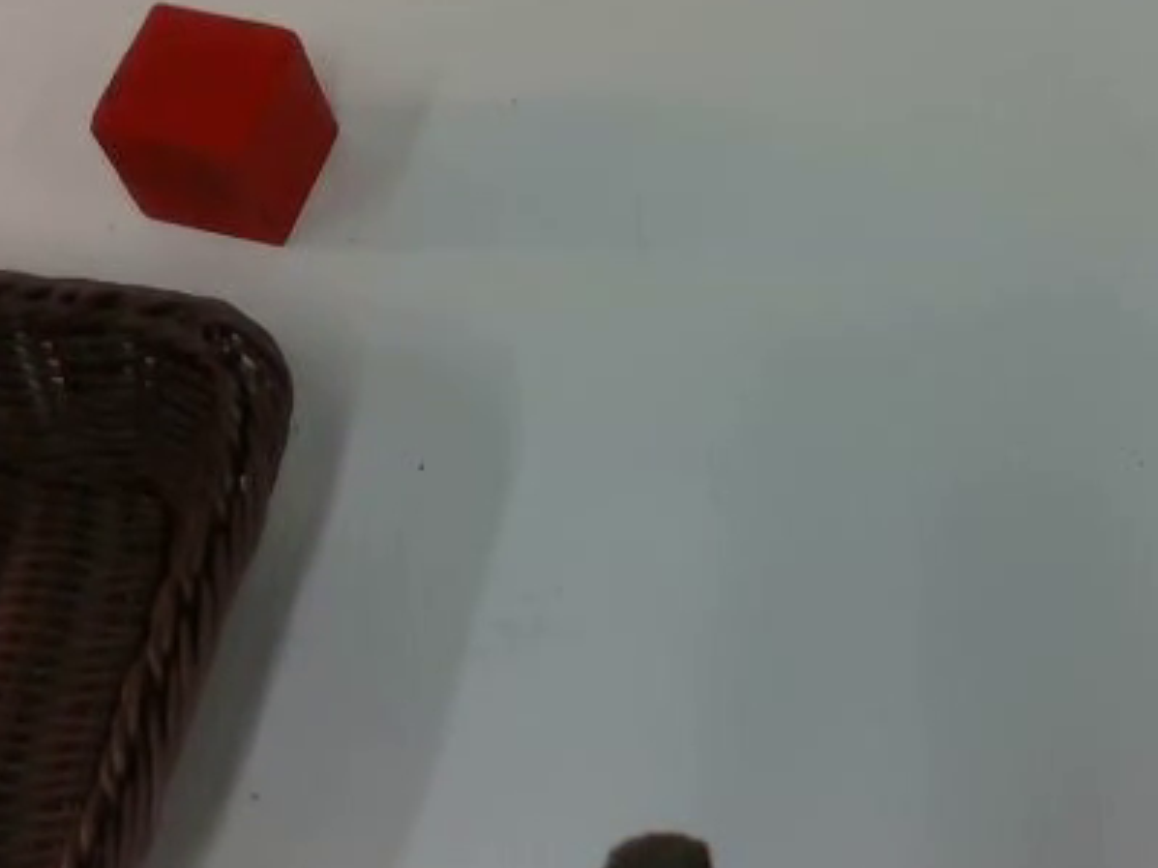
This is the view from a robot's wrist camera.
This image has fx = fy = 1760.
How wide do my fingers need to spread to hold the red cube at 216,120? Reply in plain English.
Side to side, the width of the red cube at 216,120 is about 71 millimeters.

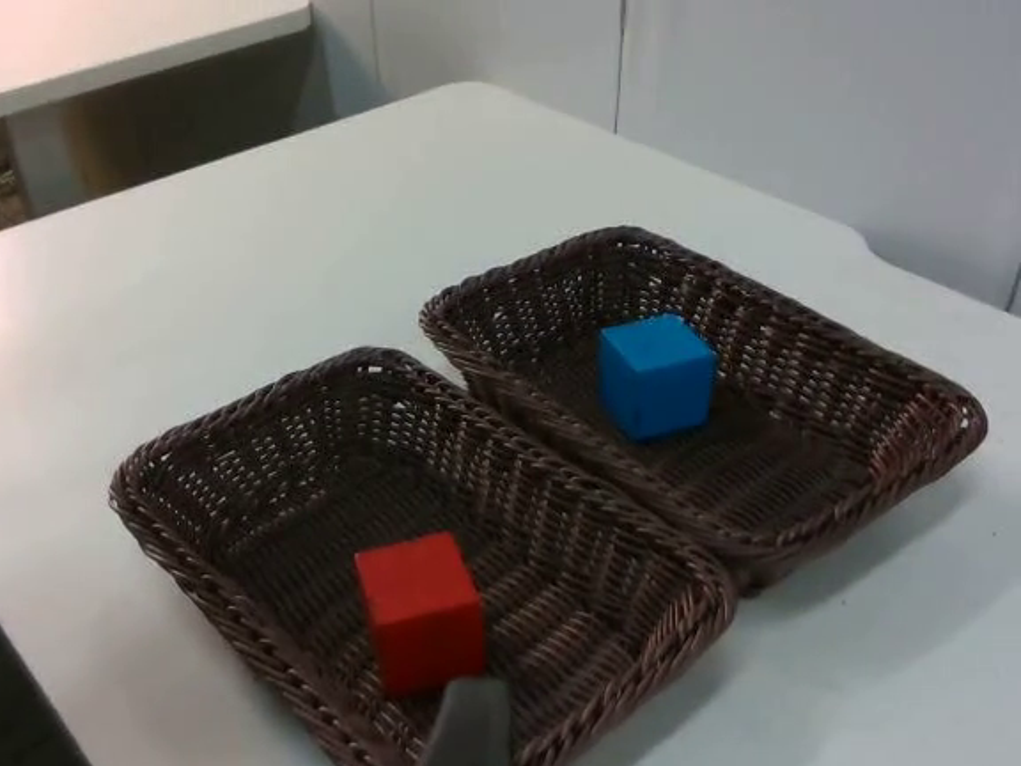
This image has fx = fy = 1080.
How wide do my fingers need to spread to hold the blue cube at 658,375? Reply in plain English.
Side to side, the width of the blue cube at 658,375 is about 70 millimeters.

